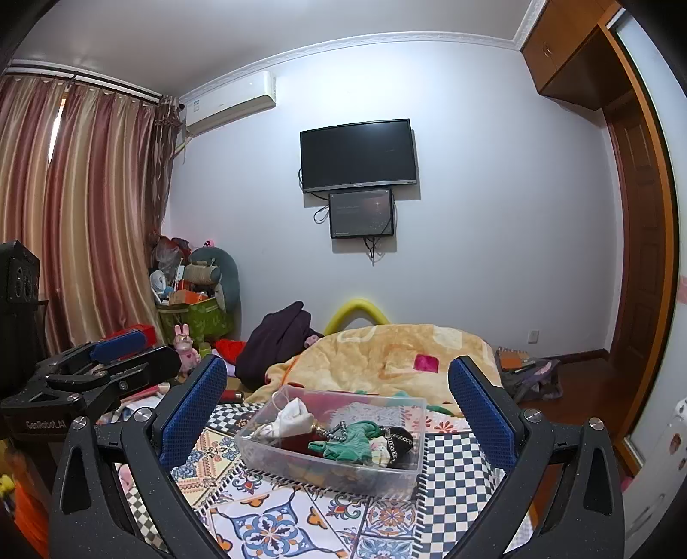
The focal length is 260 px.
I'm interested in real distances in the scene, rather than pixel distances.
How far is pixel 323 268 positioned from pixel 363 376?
1.03 m

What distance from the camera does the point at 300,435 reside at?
1.029 ft

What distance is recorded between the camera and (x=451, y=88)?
4.275 ft

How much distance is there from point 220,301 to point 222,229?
56.4cm

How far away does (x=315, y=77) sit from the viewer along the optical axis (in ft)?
4.96

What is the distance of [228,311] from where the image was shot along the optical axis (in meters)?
1.78

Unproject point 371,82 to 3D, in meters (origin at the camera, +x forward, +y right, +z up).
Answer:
(1.431, 0.248, 1.401)

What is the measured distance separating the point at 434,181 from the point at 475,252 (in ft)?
1.67

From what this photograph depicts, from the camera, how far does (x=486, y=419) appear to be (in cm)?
7.9

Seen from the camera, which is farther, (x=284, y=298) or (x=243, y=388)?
(x=284, y=298)

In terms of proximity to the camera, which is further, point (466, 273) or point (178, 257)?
point (178, 257)

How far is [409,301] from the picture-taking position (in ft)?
5.44

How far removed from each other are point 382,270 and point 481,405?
1609mm

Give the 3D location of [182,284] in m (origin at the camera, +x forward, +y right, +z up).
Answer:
(1.674, -1.095, 0.011)

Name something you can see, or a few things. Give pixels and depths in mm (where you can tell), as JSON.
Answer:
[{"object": "white cloth", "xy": [293, 413]}, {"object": "TV", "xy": [358, 155], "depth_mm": 1496}]

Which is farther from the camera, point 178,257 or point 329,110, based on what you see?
point 178,257

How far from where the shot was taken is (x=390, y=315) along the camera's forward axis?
1.71 metres

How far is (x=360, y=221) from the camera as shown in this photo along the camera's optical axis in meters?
1.57
